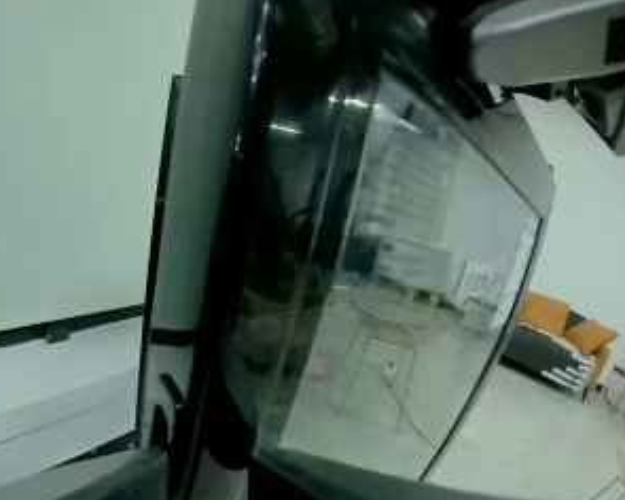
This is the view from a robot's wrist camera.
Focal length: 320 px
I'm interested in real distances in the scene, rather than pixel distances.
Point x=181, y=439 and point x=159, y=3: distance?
~114 centimetres
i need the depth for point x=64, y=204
~68 centimetres
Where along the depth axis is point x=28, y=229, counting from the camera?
~60 centimetres
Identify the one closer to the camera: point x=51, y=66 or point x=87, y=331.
Point x=51, y=66
